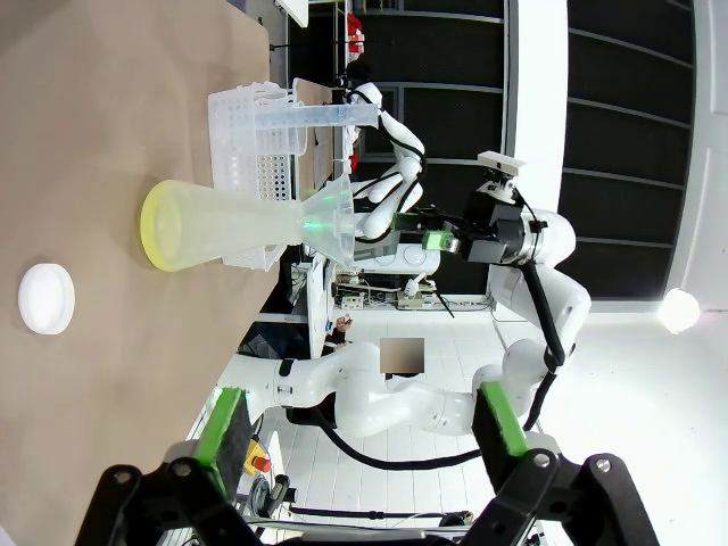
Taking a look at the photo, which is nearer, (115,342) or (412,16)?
(115,342)

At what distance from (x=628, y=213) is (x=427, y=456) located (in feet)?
13.182

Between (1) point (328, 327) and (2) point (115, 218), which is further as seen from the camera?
(1) point (328, 327)

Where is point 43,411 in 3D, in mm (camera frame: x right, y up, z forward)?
(-242, -99, 234)

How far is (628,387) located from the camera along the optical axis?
3621mm

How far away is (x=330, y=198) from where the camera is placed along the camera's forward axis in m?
0.418

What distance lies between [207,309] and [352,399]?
1.283 ft

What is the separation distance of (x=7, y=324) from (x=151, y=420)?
237mm

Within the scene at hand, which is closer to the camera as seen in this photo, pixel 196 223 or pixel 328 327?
pixel 196 223

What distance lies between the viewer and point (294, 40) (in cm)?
393.2

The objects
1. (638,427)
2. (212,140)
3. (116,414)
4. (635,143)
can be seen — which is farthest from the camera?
(635,143)

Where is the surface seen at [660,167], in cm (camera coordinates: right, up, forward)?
(391.5, 147.9, 425.7)

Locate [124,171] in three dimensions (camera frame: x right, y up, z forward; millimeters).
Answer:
(-233, 107, 347)

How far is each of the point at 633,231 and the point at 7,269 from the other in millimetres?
5954

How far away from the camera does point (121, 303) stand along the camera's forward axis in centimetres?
35.3

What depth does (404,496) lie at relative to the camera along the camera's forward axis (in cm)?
277.0

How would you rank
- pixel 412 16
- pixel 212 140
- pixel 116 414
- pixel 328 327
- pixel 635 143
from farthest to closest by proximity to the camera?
1. pixel 635 143
2. pixel 412 16
3. pixel 328 327
4. pixel 212 140
5. pixel 116 414

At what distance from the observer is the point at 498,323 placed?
5.014 m

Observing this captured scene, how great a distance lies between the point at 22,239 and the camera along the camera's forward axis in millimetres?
218

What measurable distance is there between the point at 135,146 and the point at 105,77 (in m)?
0.086

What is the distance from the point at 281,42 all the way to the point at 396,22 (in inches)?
49.13

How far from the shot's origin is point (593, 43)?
359.6cm

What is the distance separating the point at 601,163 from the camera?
167.80 inches
